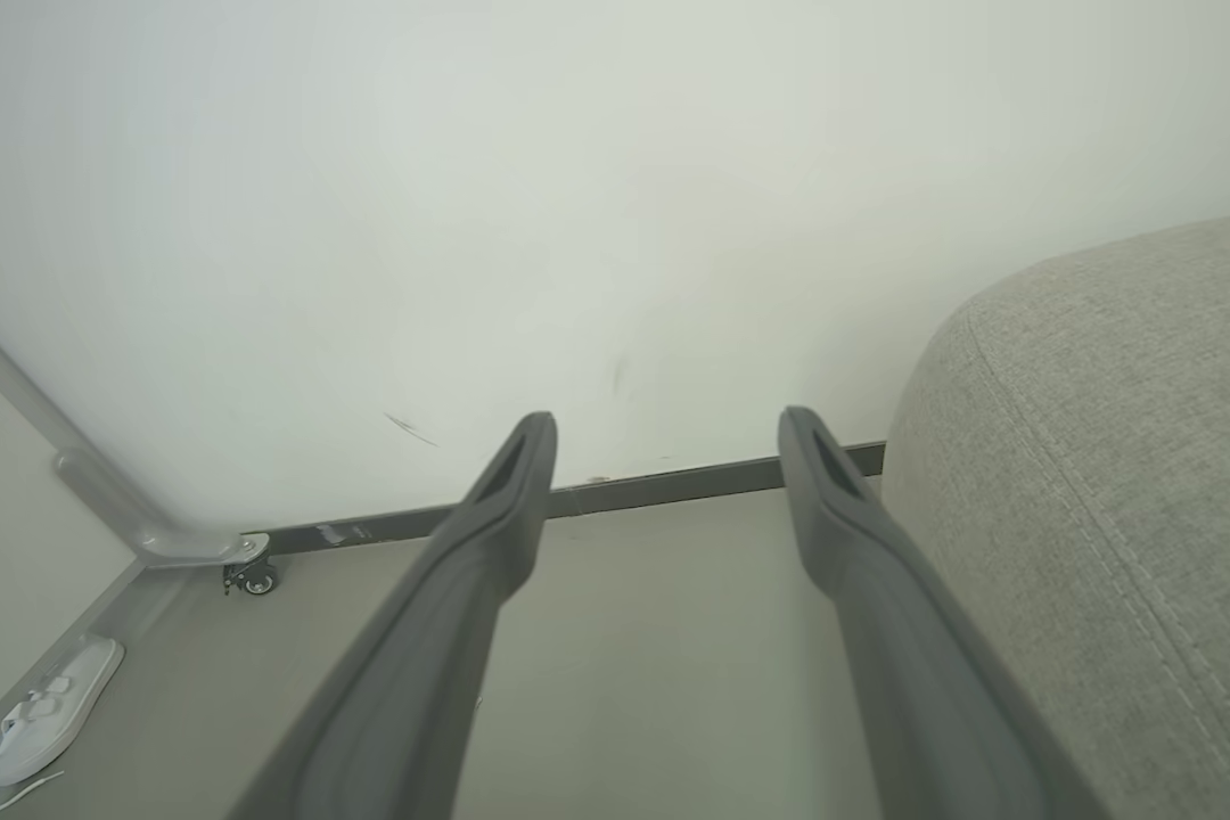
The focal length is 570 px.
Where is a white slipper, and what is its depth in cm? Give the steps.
Location: (56, 706)
Opposite edges: (32, 690), (77, 735)
Apparent size = √((77 − 32)² + (735 − 690)²) = 64 px
Real size ≈ 7.4 cm
Depth = focal length × real size / apparent size = 570 × 7.4 / 64 = 65.9 cm
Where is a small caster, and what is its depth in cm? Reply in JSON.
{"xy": [251, 577], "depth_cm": 74.0}
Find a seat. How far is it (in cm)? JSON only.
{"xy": [1163, 513], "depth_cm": 15.1}
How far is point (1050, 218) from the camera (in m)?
0.452
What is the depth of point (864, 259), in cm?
48.8
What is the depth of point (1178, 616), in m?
0.136
